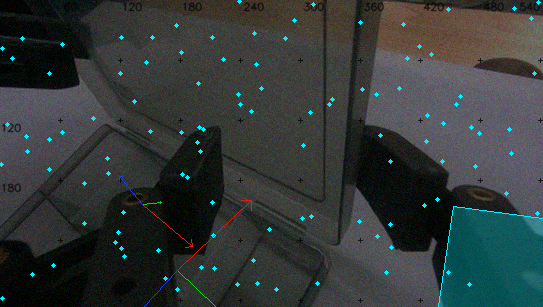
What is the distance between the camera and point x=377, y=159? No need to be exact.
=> 91 millimeters
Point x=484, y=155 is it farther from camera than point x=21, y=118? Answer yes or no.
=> no
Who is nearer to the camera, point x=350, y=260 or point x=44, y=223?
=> point x=350, y=260
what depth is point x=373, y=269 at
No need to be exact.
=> 156 millimeters
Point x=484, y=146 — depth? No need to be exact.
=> 175 millimeters
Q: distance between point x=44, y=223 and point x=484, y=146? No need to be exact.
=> 309 millimeters
